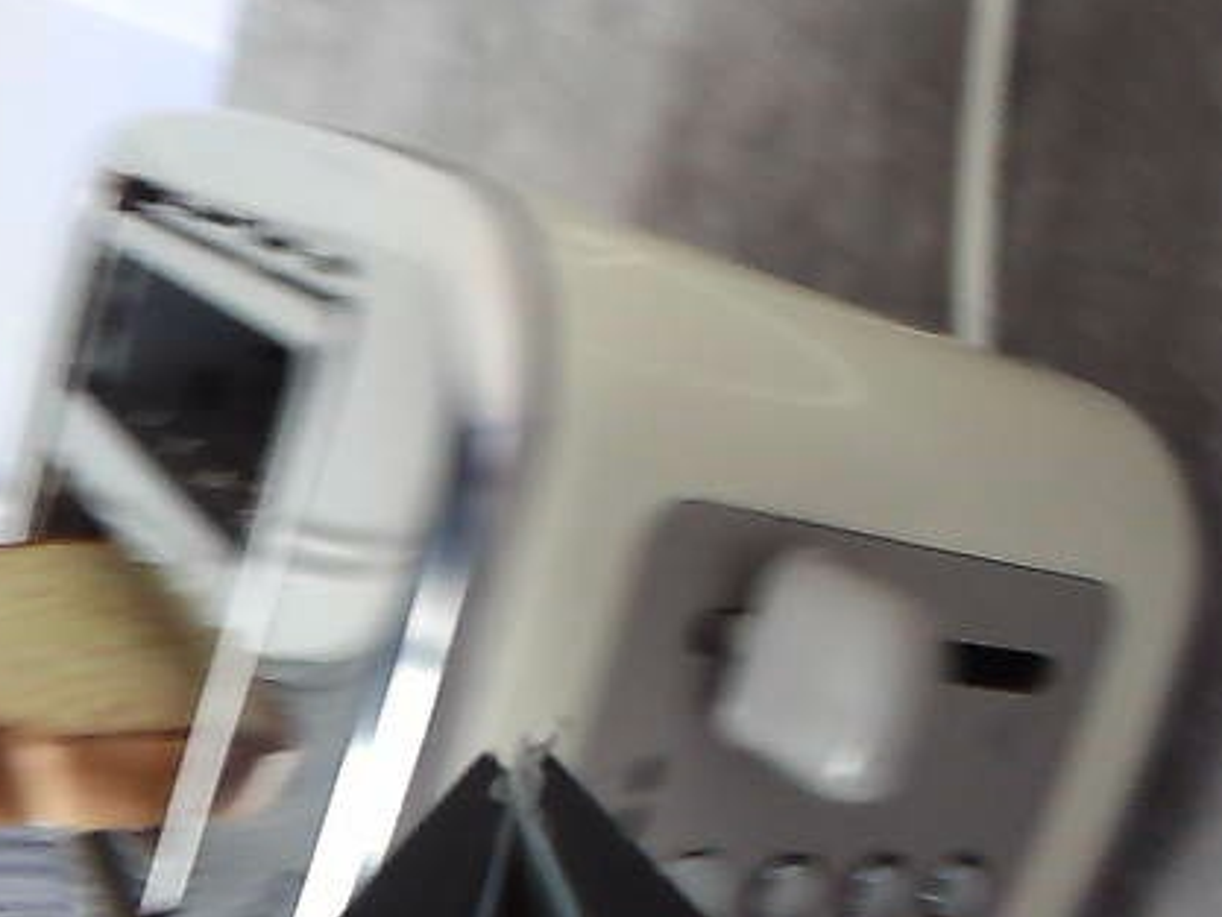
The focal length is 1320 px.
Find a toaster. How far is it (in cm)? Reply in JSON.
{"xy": [505, 476], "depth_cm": 16.5}
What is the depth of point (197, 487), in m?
0.25
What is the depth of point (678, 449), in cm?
17.7
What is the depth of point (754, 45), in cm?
40.5
